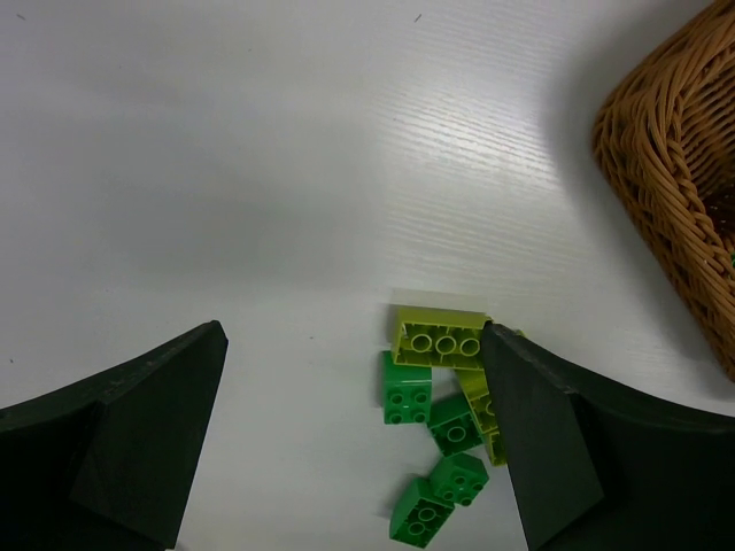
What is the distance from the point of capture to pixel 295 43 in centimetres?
23.6

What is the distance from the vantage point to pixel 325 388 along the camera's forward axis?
313mm

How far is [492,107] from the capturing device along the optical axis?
25.5cm

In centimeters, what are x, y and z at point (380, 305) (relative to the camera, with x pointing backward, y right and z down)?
(-29.4, 0.6, 1.9)

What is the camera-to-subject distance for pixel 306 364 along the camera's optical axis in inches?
12.00

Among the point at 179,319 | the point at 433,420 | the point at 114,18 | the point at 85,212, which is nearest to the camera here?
the point at 114,18

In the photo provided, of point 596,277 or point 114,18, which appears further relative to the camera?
point 596,277

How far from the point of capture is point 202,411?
0.431 feet

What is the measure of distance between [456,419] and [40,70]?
1.052ft

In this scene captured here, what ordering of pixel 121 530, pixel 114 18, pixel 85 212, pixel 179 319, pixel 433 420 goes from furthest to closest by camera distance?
pixel 433 420, pixel 179 319, pixel 85 212, pixel 114 18, pixel 121 530

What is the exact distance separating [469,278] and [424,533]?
0.21 meters

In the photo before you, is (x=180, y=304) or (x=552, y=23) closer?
(x=552, y=23)

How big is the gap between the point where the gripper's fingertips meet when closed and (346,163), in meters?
0.14

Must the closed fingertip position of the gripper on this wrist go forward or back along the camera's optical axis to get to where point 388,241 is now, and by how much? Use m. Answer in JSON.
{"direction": "forward", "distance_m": 0.130}

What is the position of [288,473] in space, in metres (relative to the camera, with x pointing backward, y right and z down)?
(-0.337, -0.062, 0.149)

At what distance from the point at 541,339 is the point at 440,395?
0.08 m

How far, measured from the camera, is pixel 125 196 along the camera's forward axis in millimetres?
257

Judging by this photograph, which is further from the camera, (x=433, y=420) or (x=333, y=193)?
(x=433, y=420)

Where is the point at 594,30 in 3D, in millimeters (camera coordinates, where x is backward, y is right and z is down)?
(-245, 123, -135)

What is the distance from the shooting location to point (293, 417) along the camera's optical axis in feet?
1.05

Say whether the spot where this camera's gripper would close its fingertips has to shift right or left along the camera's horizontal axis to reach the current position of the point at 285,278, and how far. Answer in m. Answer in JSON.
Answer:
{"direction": "left", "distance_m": 0.047}

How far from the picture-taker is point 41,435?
67 millimetres

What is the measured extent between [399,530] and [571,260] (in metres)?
0.24

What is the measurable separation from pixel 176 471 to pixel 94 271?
203mm

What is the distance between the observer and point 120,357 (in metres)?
0.29

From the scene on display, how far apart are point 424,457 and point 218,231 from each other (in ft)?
0.73

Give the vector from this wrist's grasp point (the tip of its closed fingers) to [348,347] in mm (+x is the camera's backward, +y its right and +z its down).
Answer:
(-154, -9, 29)
